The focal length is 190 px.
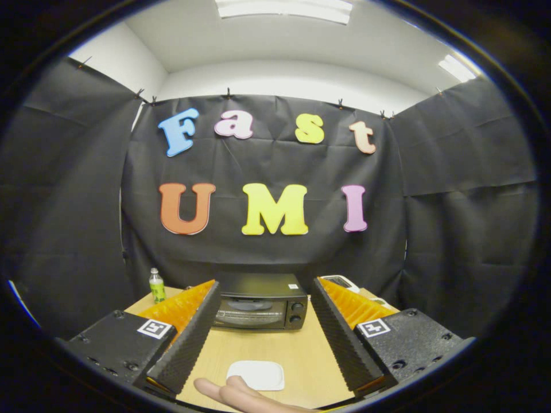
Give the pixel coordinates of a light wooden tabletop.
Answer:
(296, 356)

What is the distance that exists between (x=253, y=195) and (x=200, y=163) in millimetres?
366

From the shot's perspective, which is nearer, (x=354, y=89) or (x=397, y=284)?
(x=397, y=284)

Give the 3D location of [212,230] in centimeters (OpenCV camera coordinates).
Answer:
(-31.2, 13.8, 89.2)

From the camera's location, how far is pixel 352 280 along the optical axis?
3.232 ft

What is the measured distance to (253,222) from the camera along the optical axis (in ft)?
3.094

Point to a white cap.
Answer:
(155, 271)

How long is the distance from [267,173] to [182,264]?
718 mm

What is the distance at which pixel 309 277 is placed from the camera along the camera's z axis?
920mm

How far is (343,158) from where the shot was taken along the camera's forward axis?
1.105 meters

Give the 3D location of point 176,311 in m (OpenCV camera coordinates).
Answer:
(-0.059, 0.072, 0.084)

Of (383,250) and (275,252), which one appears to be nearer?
(275,252)

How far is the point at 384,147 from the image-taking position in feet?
3.777

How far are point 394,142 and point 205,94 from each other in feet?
4.883

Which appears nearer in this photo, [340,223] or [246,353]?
[246,353]

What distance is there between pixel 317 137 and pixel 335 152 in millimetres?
158

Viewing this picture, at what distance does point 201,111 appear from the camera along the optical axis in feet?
3.367

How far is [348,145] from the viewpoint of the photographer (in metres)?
1.128

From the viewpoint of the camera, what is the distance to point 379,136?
117.2 cm
